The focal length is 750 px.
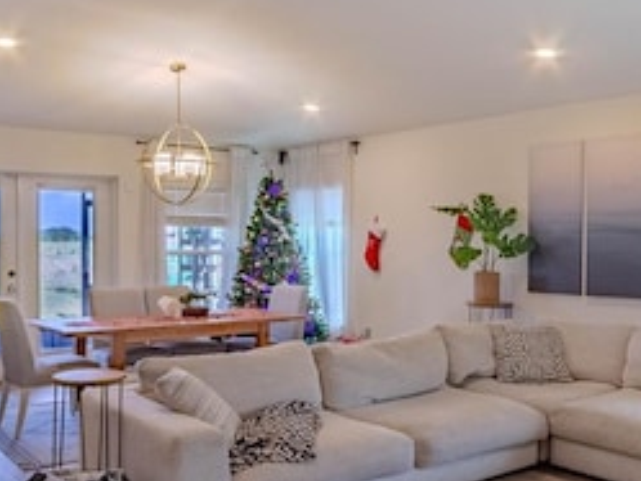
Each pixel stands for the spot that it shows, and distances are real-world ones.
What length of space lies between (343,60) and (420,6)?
3.62ft

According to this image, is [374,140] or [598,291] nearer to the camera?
[598,291]

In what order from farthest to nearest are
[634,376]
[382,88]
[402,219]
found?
[402,219] > [382,88] > [634,376]

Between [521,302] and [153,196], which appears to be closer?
[521,302]

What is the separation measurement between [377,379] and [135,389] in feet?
4.52

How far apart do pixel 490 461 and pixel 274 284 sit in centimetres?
407

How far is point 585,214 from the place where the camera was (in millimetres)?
5579

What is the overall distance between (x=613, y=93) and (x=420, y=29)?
1.97 metres

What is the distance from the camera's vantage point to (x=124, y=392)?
3907 mm

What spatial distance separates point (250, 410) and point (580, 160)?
10.8 ft

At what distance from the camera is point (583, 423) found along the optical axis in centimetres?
424

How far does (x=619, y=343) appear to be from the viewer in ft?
16.4

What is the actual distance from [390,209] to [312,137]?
49.1 inches

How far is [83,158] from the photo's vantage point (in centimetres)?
757

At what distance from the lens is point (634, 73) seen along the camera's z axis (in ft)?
15.9

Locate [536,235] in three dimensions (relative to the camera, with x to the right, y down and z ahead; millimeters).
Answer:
(1739, -40, 5940)

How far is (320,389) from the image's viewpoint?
13.8ft

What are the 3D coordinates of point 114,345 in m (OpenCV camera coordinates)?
(-1.43, 0.74, 5.25)

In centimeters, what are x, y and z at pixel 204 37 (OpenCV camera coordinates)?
(-68, -120, 444)

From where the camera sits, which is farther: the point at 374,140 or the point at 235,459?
the point at 374,140

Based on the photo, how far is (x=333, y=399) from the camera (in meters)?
4.23

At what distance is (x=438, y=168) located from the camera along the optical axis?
6.89 meters

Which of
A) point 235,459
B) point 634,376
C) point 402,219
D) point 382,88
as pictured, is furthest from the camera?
point 402,219
